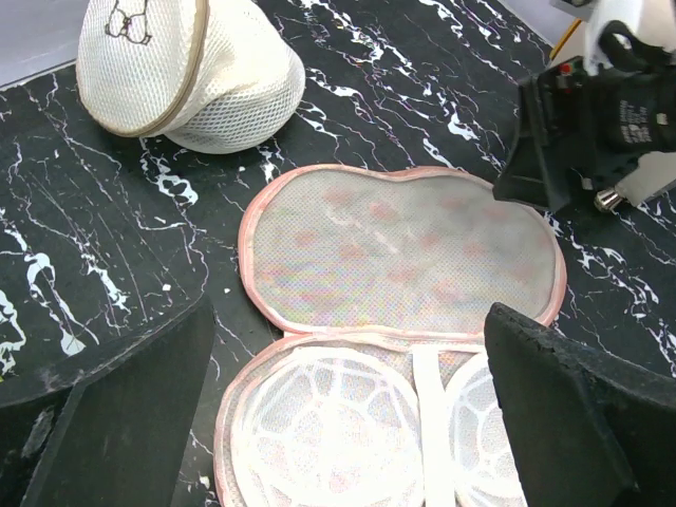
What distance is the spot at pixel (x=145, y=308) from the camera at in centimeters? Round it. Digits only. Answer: 37
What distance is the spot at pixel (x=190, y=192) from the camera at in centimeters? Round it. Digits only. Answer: 42
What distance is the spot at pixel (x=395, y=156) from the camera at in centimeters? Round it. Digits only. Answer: 49
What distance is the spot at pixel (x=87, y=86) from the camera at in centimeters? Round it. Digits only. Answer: 40
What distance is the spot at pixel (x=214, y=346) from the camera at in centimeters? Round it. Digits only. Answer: 37
